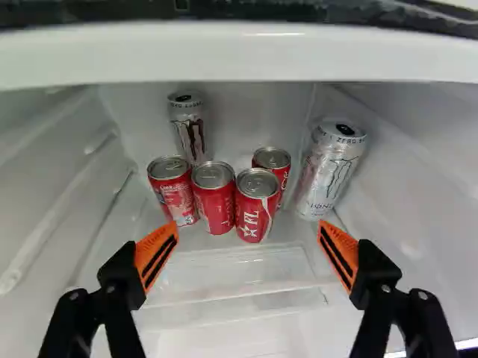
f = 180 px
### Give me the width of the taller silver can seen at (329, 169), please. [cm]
6.4 cm

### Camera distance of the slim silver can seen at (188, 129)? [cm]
27.7 cm

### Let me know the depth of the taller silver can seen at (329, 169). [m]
0.226 m

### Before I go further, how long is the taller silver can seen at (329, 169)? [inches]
6.0 in

